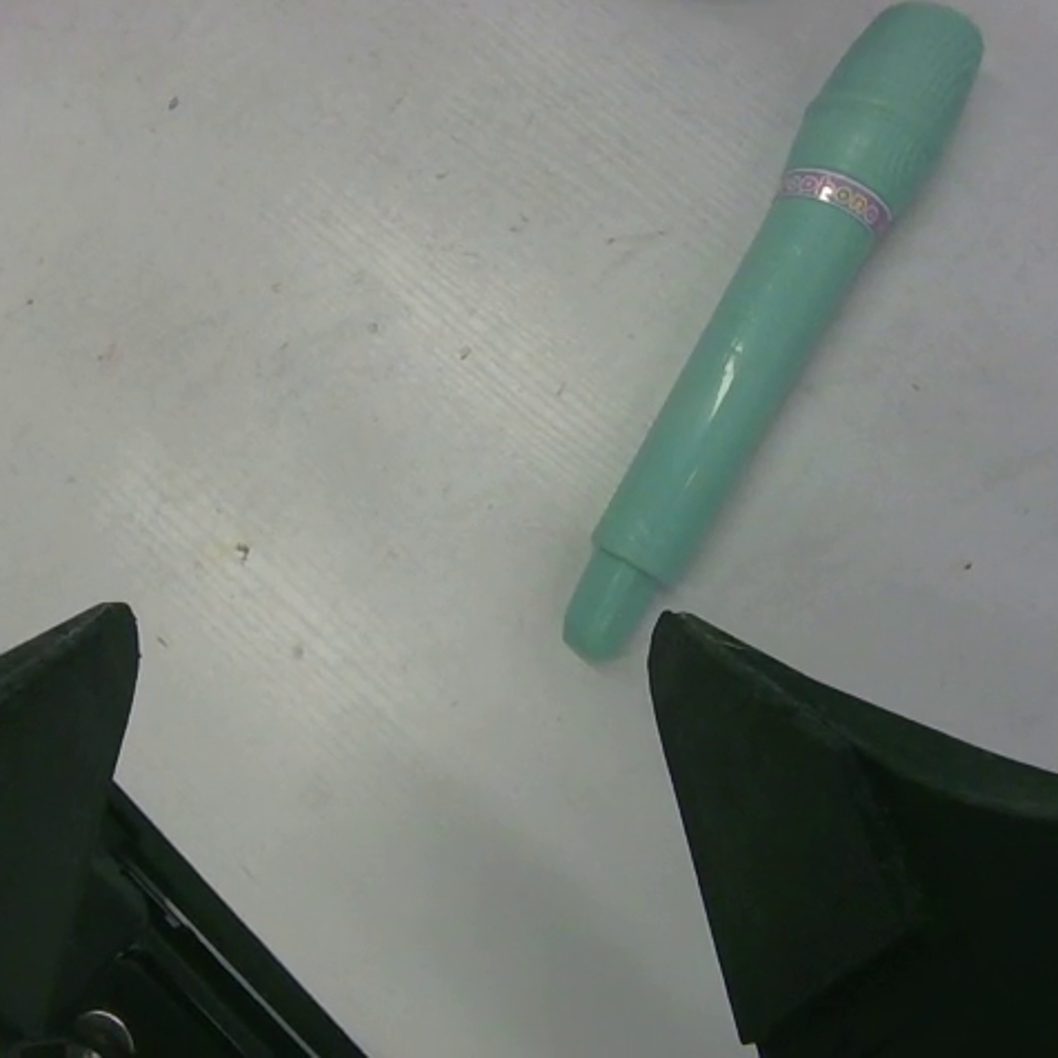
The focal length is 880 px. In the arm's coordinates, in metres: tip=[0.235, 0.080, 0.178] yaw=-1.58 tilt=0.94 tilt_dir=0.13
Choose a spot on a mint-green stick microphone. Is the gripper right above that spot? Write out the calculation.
Mint-green stick microphone: at (874, 134)
Where the gripper would land: (492, 599)
Error right in the picture ≈ 0.125 m
Error up in the picture ≈ 0.146 m
Picture right, in the arm's axes = (cos(yaw), sin(yaw)) = (cos(-1.58), sin(-1.58)) = (-0.009, -1.000)
Picture up, in the arm's axes = (-sin(yaw), cos(yaw)) = (1.000, -0.009)
Move = error right × picture right + error up × picture up = 0.125 × (-0.009, -1.000) + 0.146 × (1.000, -0.009) = (0.145, -0.126) m
New position = tip + move = (0.235, 0.080) + (0.145, -0.126) = (0.380, -0.046) m
Length of the move = √(0.145² + (-0.126)²) = 0.192 m
Lined up (within 0.02 m)? 0.192 ≥ 0.02, so no
